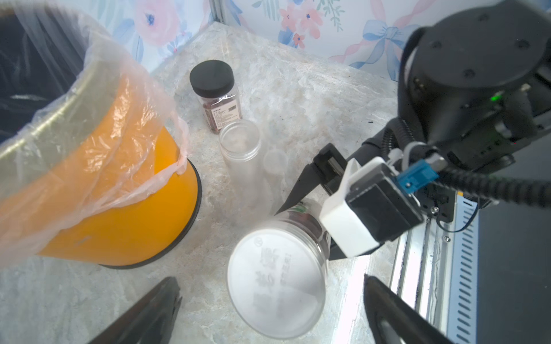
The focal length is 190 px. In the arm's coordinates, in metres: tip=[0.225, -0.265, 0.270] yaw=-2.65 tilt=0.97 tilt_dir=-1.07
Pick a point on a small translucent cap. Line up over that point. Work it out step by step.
Small translucent cap: at (275, 162)
Where the gripper would land: (272, 284)
Error right in the picture: about 0.007 m
Error up in the picture: about 0.227 m
Picture right, in the arm's axes = (cos(yaw), sin(yaw)) = (cos(-2.65), sin(-2.65)) = (-0.882, -0.472)
Picture up, in the arm's axes = (-sin(yaw), cos(yaw)) = (0.472, -0.882)
Move = error right * picture right + error up * picture up = 0.007 * (-0.882, -0.472) + 0.227 * (0.472, -0.882) = (0.101, -0.204) m
Goal = tip + move = (0.225, -0.265) + (0.101, -0.204) = (0.326, -0.469) m
Length of the move = sqrt(0.101^2 + (-0.204)^2) = 0.228 m
Already lined up (within 0.02 m)? 0.228 >= 0.02, so no
